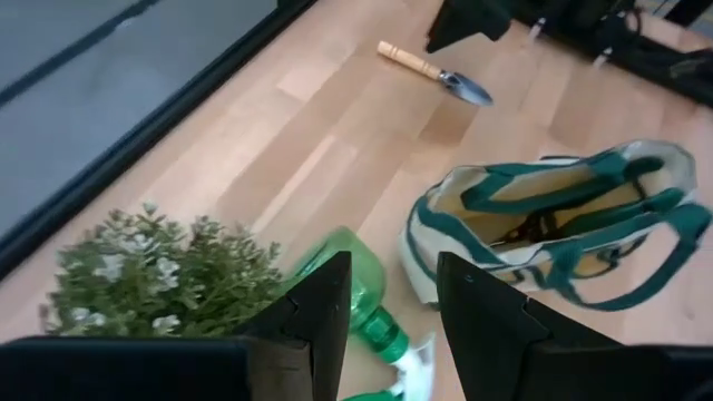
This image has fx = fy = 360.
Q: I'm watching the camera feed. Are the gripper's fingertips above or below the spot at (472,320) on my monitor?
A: above
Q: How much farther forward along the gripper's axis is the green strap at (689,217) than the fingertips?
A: 13.2 cm
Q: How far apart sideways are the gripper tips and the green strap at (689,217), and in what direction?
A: 21.6 cm to the right
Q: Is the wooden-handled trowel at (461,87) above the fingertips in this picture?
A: yep
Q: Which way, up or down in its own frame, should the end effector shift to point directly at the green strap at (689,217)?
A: down
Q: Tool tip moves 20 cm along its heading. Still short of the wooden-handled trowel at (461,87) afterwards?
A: yep
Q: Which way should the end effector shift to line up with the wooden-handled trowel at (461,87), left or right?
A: right
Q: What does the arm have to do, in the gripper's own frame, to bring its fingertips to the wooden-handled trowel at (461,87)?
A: 12.9 cm to the right, 3.7 cm up, 42.6 cm forward
